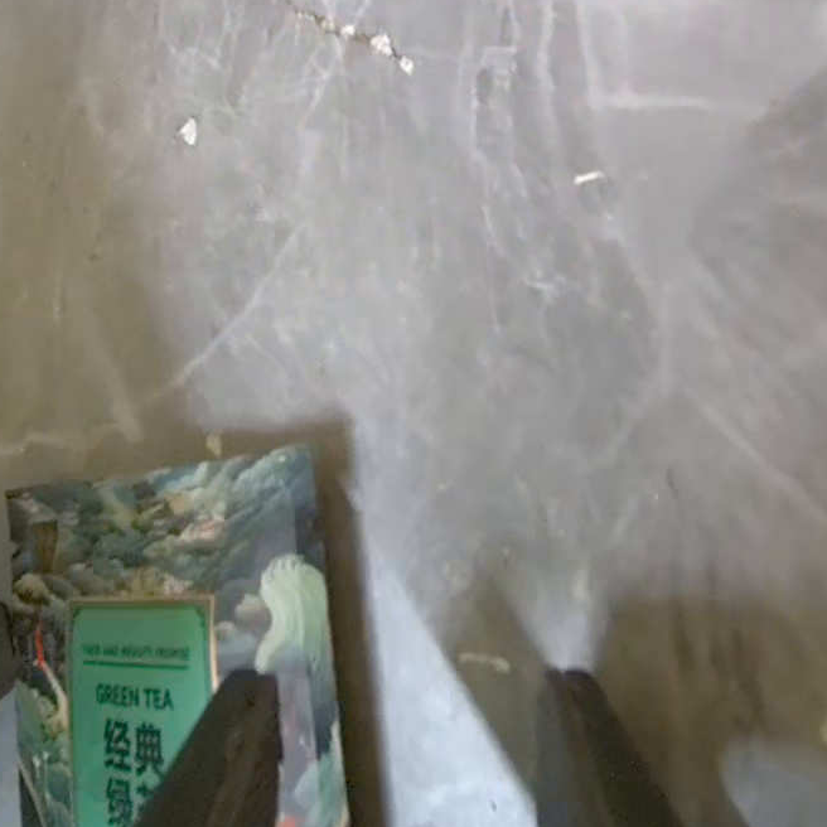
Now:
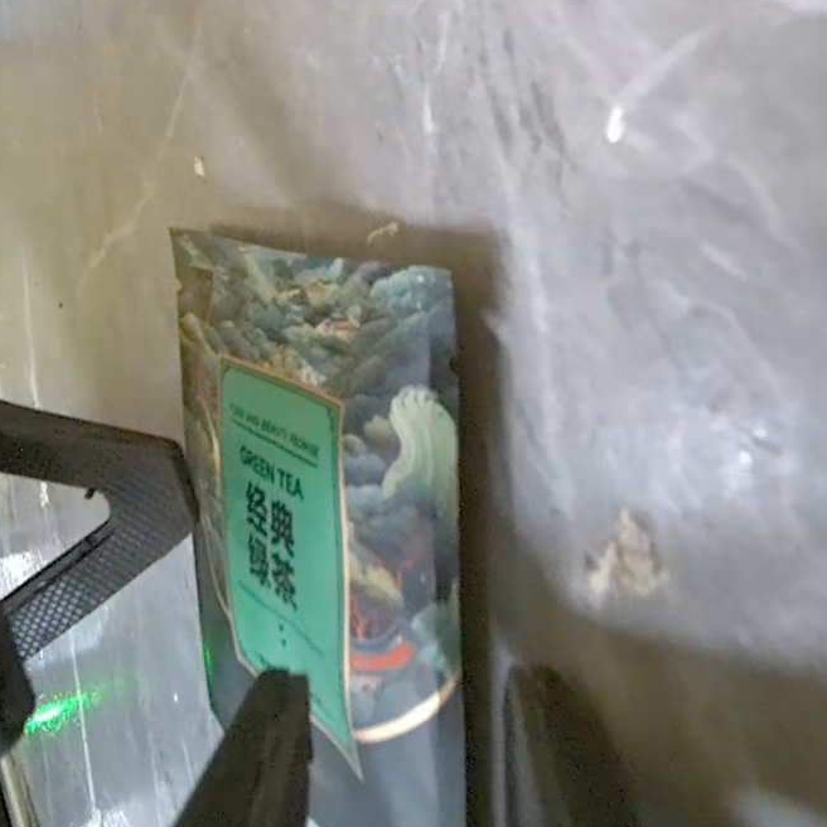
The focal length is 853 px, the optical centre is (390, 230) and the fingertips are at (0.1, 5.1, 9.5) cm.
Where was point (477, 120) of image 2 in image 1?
[651, 625]
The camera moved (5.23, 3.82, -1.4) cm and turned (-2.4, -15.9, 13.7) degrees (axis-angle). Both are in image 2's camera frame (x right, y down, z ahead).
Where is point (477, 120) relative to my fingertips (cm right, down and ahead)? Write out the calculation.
Same point in image 1: (651, 625)
Lens distortion: small
With the camera's turn undone = (651, 625) rotated by (2.4, 15.9, -13.7) degrees = (1032, 527)
Parallax in x = 1032 - 477 = 555 px
Pixels from centre = 1032 - 390 = 642 px
Depth = (focal length * move right - pixels from centre * move ahead) / parallax = (853 * 5.23 - 642 * (-1.4)) / 555 = (4461.19 - (-898.8)) / 555 = 5359.99 / 555 = 9.7 cm
Right of the camera = (x - centre x) * depth / focal length = (477 - 390) * 9.7 / 853 = 1.0 cm
Down from the camera = (y - centre y) * depth / focal length = (120 - 230) * 9.7 / 853 = -1.3 cm
Offset = (right, down, depth) - fingertips = (1.0, -1.3, 9.7) - (0.1, 5.1, 9.5) = (0.9, -6.4, 0.2) cm
Between the fingers? no
